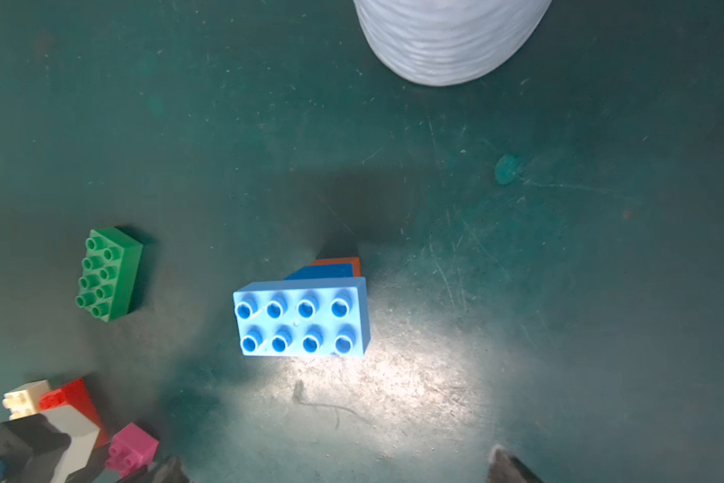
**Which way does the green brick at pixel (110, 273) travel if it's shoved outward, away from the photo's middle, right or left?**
left

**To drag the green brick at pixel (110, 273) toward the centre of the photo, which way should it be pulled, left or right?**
right

